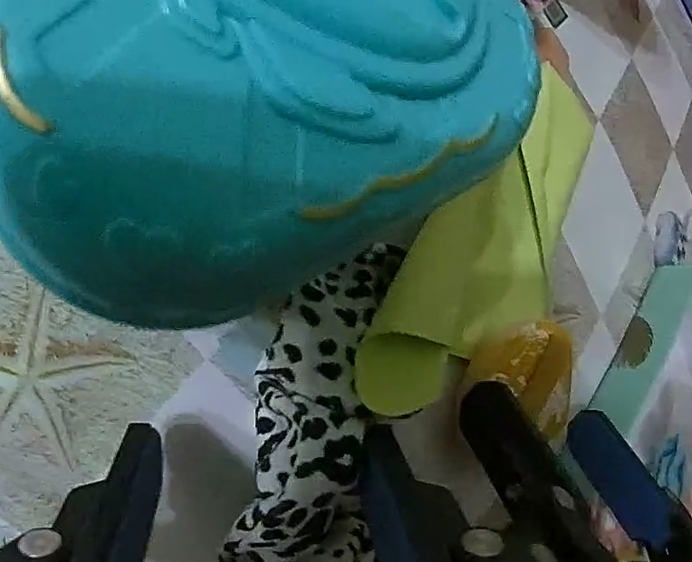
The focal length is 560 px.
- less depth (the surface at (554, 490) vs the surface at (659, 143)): the surface at (554, 490)
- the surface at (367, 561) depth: 12 cm
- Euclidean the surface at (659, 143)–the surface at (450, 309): 23 cm
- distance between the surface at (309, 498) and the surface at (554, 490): 6 cm
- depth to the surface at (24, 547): 6 cm
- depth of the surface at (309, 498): 11 cm
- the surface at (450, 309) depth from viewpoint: 12 cm
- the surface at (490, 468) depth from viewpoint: 14 cm
